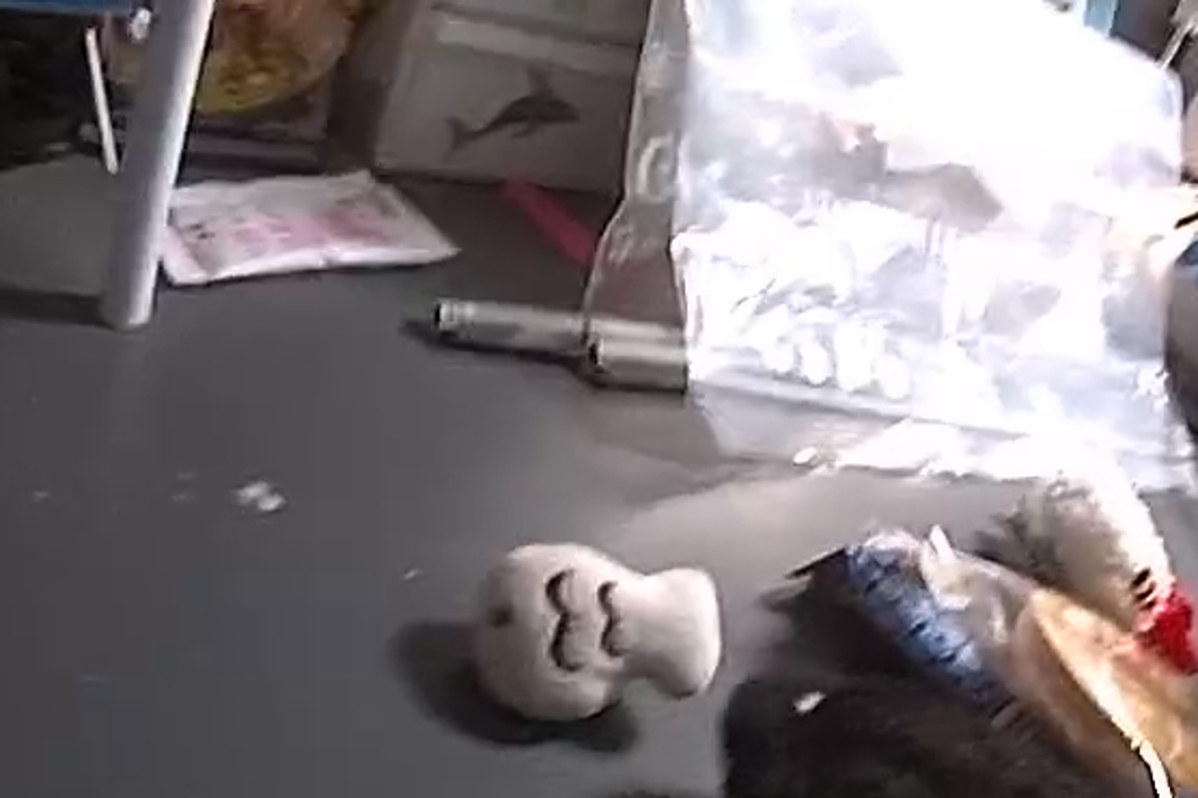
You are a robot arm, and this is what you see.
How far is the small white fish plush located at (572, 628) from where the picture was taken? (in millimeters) 243 millimeters
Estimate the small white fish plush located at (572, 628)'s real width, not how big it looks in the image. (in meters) 0.030 meters
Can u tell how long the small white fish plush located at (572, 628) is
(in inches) 1.9 inches
